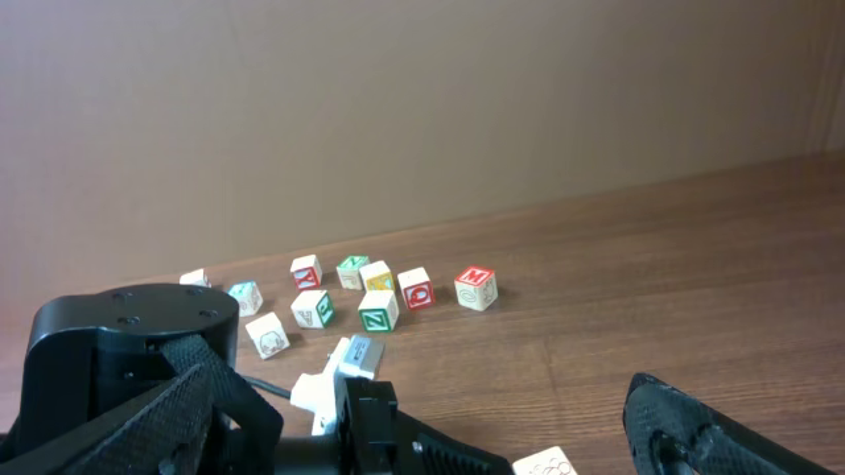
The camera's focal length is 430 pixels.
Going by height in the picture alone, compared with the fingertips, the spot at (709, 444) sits lower.
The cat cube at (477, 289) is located 330 millimeters from the end effector's fingertips.
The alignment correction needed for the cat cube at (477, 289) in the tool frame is 56 millimeters to the right and 150 millimeters down.
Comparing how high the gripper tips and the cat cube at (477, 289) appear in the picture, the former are lower.
